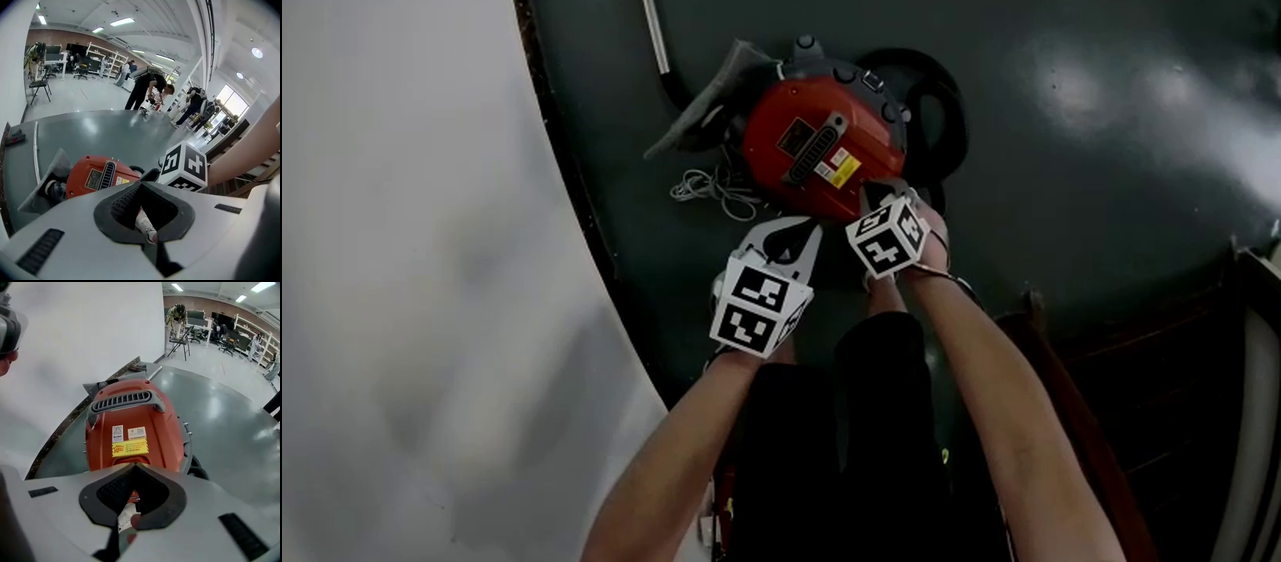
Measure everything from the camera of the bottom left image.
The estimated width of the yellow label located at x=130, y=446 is 2.6 cm.
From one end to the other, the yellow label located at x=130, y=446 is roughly 6.1 cm.
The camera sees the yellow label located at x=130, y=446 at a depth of 14.3 cm.
